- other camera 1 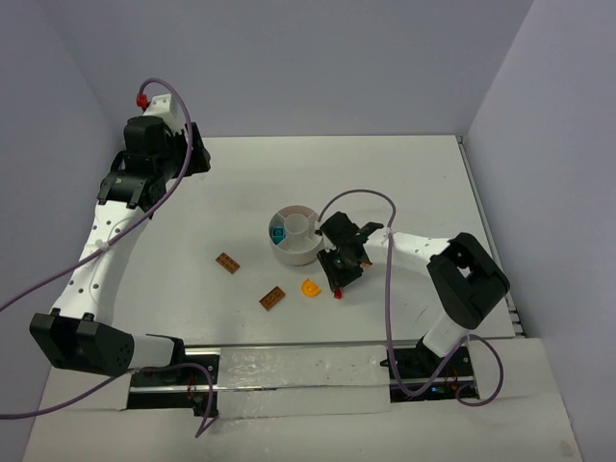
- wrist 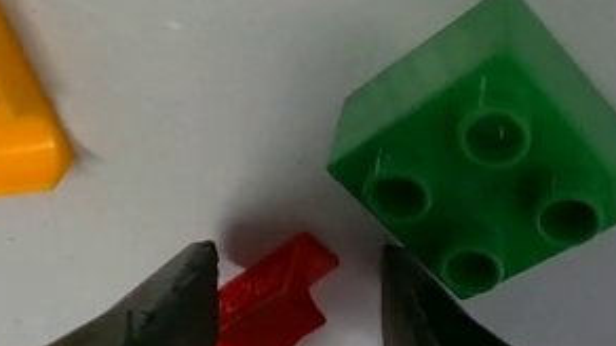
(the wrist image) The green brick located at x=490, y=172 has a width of thirty-six millimetres.
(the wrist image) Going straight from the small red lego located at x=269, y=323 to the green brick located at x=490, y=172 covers fifty-four millimetres.
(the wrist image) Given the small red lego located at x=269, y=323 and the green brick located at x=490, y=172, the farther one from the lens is the small red lego.
